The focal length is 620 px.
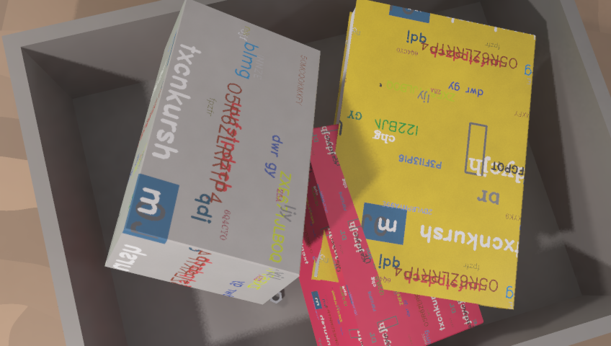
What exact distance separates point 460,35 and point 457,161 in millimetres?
94

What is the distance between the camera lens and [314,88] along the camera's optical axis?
41.1 cm

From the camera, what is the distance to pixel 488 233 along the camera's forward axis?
429 millimetres

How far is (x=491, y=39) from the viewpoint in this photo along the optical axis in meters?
0.455

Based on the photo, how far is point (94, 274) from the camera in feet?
1.496

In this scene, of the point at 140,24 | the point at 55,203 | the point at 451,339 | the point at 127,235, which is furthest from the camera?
the point at 451,339

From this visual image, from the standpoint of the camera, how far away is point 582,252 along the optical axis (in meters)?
0.515

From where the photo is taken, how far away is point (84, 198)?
48.6 centimetres

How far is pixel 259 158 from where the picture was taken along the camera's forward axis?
366 millimetres

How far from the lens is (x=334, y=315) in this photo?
421 millimetres

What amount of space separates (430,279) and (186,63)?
0.212 m

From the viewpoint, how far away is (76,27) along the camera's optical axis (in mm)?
425

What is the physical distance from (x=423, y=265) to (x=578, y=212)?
16.9 cm

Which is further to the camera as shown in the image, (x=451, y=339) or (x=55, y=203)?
(x=451, y=339)

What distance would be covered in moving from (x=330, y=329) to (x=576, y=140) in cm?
24.0

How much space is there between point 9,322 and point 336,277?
280mm

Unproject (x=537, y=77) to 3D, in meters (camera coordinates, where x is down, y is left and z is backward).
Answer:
(-0.079, -0.192, -0.513)

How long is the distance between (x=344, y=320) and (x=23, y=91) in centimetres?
26.2

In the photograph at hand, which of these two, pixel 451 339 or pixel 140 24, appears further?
pixel 451 339

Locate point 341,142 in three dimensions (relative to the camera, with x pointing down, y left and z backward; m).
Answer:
(-0.021, -0.025, -0.425)

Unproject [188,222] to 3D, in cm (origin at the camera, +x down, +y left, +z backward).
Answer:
(2.6, 6.2, -32.7)

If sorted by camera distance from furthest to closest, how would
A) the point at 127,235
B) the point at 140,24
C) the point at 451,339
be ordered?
the point at 451,339, the point at 140,24, the point at 127,235

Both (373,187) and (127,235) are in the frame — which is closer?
(127,235)
